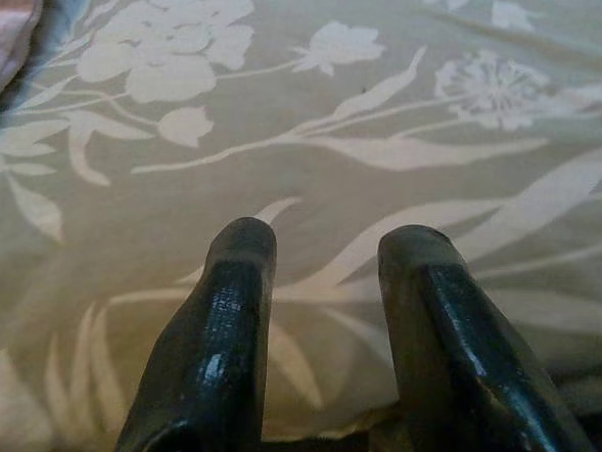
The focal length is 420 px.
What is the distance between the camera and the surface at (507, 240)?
That's 17.0 centimetres.

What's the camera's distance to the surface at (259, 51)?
22.4 centimetres from the camera.

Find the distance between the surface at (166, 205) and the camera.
The surface at (166, 205) sits about 18.4 centimetres away.

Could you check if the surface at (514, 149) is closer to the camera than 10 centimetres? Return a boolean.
False

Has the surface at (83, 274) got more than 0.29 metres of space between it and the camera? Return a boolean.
False

